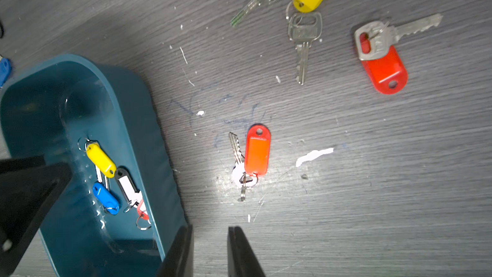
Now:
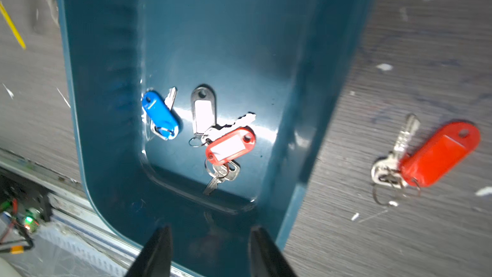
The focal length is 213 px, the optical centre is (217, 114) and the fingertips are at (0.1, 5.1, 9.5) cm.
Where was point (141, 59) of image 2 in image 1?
[80, 166]
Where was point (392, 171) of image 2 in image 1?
[244, 173]
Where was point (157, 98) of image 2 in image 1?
[100, 185]
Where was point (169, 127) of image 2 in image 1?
[112, 205]
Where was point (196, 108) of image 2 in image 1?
[121, 183]
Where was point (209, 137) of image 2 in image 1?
[136, 200]
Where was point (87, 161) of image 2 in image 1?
[55, 259]
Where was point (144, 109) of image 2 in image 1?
[95, 198]
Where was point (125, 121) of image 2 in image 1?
[80, 214]
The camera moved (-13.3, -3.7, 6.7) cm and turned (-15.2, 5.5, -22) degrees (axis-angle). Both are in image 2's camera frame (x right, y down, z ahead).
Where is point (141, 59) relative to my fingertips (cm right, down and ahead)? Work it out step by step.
In image 1: (80, 166)
Lens distortion: small
With the camera's turn undone = (80, 166) rotated by (15.2, -5.5, 22) degrees = (49, 49)
Shift in x = 49 - 141 = -92 px
Pixels from centre = 49 - 217 = -168 px
Depth = (focal length · move right - pixels from centre · move ahead) / shift = (213 · (-13.3) - (-168) · 6.7) / (-92) = (-2832.9 - (-1125.6)) / (-92) = -1707.3 / (-92) = 18.6 cm
Right of the camera ≈ -6.5 cm
Down from the camera ≈ -4.4 cm
From the fingertips = (right, down, depth) - fingertips = (-6.5, -4.4, 18.6) - (0.1, 5.1, 9.5) = (-6.6, -9.5, 9.1) cm
Between the fingers? no
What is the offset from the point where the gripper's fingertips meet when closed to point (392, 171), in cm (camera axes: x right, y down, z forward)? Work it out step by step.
In image 1: (244, 173)
Lens distortion: small
With the camera's turn undone = (244, 173) rotated by (15.2, -5.5, 22) degrees = (211, 118)
Shift in x = 211 - 392 = -181 px
Pixels from centre = 211 - 217 = -6 px
Depth = (focal length · move right - pixels from centre · move ahead) / shift = (213 · (-13.3) - (-6) · 6.7) / (-181) = (-2832.9 - (-40.2)) / (-181) = -2792.7 / (-181) = 15.4 cm
Right of the camera ≈ 12.8 cm
Down from the camera ≈ 3.9 cm
From the fingertips = (right, down, depth) - fingertips = (12.8, 3.9, 15.4) - (0.1, 5.1, 9.5) = (12.7, -1.2, 5.9) cm
Between the fingers? no
